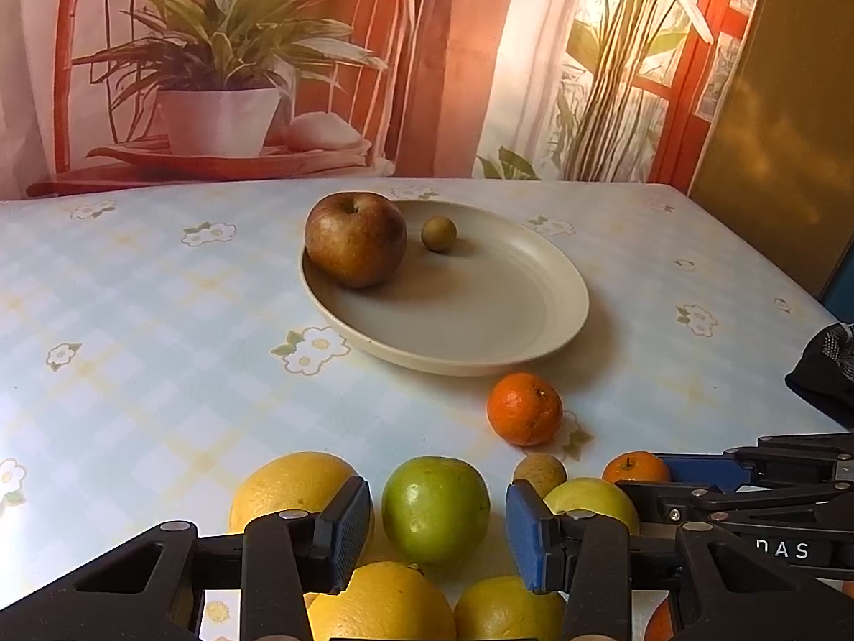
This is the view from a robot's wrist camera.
Does the tangerine at (523, 407) fit in 10 cm of space side to side? Answer: yes
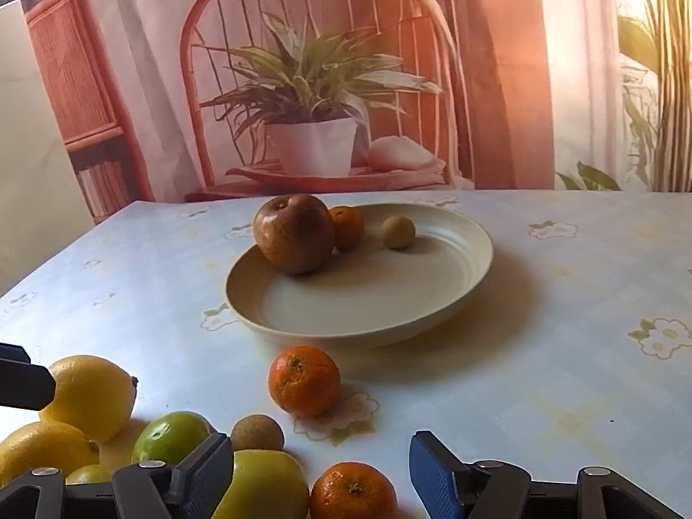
Does the brown fruit at (293, 227) fit in 2.6 cm of space side to side? Answer: no
